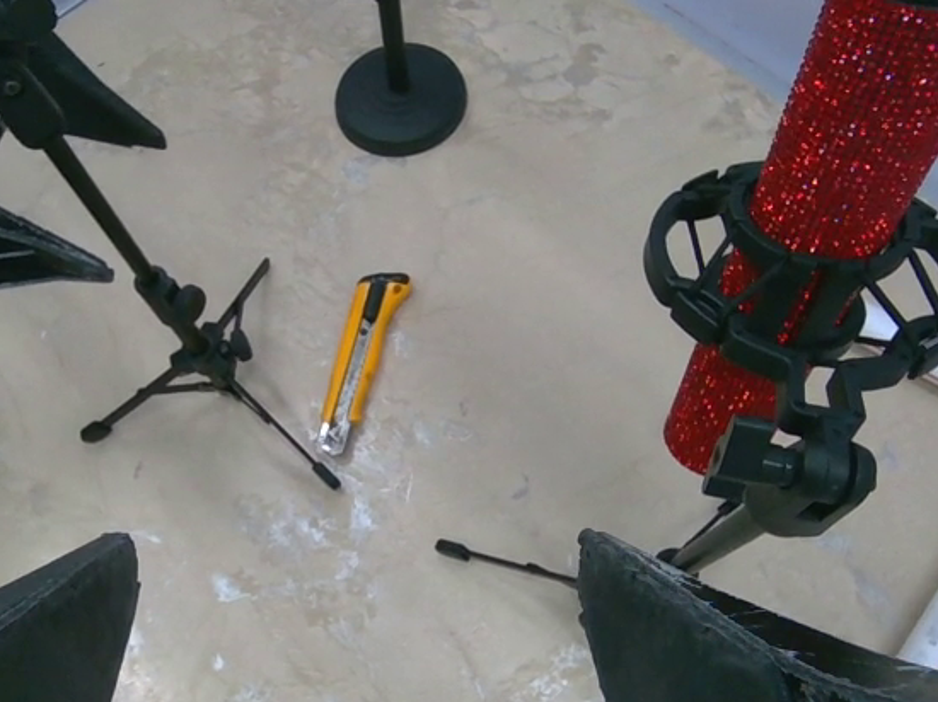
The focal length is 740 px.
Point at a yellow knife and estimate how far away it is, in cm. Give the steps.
Position in the image: (384, 288)
Opposite edges: (321, 449), (390, 273)
Size in the image = sqrt((390 - 321)^2 + (449 - 273)^2) = 189 px
Physical size ≈ 13.9 cm
Distance = focal length * physical size / size in the image = 740 * 13.9 / 189 = 54.4 cm
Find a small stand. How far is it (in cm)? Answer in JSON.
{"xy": [403, 86], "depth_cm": 59.7}
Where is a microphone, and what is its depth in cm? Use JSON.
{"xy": [826, 220], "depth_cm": 20.1}
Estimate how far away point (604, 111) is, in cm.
59.4
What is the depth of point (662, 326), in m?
0.523
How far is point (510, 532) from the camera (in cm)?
48.6
